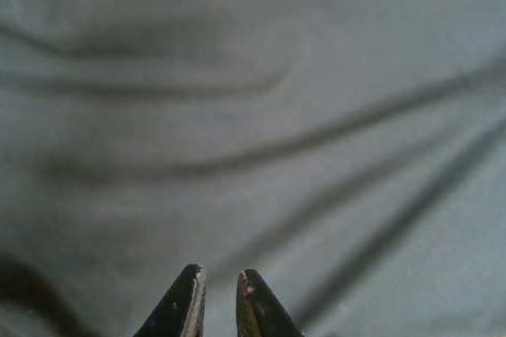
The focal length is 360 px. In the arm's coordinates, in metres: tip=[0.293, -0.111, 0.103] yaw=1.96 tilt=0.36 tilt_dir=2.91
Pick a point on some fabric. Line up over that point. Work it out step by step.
Fabric: pixel (289, 118)
Spot straight below the gripper: (180, 183)
Gap right in the picture: about 0.065 m
Gap up in the picture: about 0.037 m
Picture right, in the arm's axes = (cos(yaw), sin(yaw)) = (cos(1.96), sin(1.96)) = (-0.379, 0.925)
Picture up, in the arm's axes = (-sin(yaw), cos(yaw)) = (-0.925, -0.379)
Move = gap right * picture right + gap up * picture up = 0.065 * (-0.379, 0.925) + 0.037 * (-0.925, -0.379) = (-0.059, 0.046) m
New position = tip + move = (0.293, -0.111) + (-0.059, 0.046) = (0.234, -0.065) m
Distance to move = sqrt((-0.059)^2 + 0.046^2) = 0.075 m
Lined up to begin with (within 0.02 m)? 0.075 >= 0.02, so no
